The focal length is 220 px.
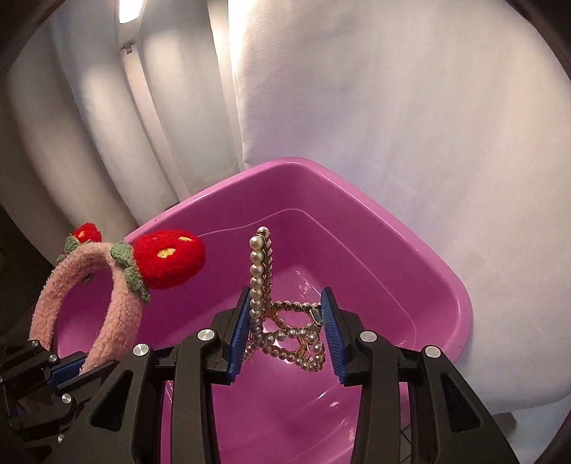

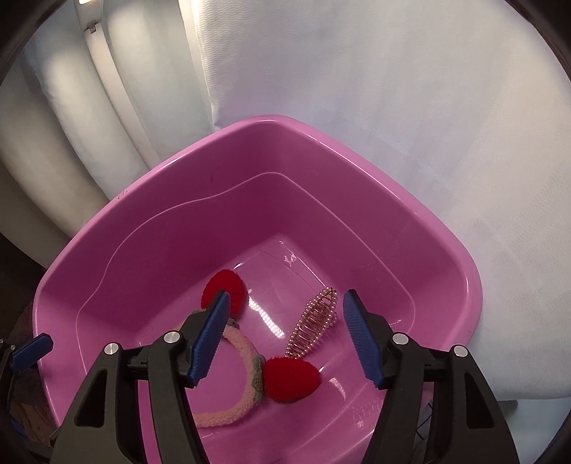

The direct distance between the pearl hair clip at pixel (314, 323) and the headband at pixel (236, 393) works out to 13.9 centimeters.
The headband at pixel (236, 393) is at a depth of 23.1 centimeters.
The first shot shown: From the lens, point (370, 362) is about 6.5 centimeters away.
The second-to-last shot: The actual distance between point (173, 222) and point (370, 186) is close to 20.8 centimeters.
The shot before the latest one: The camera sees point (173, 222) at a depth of 20.7 centimeters.
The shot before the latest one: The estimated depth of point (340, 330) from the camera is 8.2 centimeters.
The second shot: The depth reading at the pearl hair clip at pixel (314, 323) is 25.2 centimeters.
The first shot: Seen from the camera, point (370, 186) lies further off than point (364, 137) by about 3.1 centimeters.
